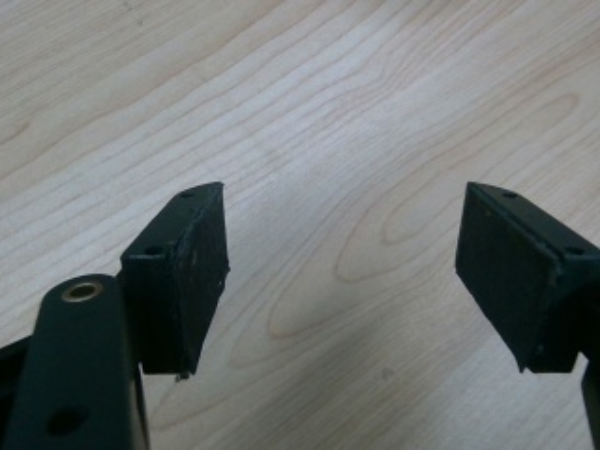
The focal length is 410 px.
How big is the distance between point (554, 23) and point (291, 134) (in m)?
0.131

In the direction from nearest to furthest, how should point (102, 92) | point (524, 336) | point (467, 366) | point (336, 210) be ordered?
1. point (524, 336)
2. point (467, 366)
3. point (336, 210)
4. point (102, 92)

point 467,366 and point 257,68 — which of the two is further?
point 257,68

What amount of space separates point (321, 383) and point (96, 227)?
0.328 feet

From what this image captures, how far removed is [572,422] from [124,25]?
9.28 inches

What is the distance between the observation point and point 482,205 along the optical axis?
93 millimetres

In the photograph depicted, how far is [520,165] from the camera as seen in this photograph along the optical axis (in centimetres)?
15.5

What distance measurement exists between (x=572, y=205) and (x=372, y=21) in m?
0.115

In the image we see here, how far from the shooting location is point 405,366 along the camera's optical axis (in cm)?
13.2

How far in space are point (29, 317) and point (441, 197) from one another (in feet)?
0.505

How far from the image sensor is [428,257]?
0.144m

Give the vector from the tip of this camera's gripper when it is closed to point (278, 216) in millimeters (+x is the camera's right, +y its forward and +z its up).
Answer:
(-22, 42, 5)

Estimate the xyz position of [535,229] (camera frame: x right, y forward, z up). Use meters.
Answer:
(0.046, 0.077, -0.001)

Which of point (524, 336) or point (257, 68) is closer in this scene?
point (524, 336)

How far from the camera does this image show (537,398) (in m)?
0.126

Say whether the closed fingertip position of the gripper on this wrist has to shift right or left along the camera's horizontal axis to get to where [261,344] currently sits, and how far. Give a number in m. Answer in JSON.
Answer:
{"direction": "left", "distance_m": 0.027}

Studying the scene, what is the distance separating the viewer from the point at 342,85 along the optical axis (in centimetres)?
17.2

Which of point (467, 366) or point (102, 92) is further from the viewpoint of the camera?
point (102, 92)

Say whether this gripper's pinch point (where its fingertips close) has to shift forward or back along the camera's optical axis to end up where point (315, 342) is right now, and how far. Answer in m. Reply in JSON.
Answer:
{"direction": "forward", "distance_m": 0.025}

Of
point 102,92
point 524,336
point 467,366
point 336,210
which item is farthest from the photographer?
point 102,92

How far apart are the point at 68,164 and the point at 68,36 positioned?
0.221 feet

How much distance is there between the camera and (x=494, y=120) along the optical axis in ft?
0.534

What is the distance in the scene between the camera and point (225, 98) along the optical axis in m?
0.173

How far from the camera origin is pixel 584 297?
71mm

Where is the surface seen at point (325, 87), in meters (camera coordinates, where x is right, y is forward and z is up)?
(0.011, 0.172, 0.058)

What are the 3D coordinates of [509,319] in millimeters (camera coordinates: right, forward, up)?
(44, 84, -20)

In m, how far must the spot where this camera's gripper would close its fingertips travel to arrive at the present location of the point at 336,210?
0.042
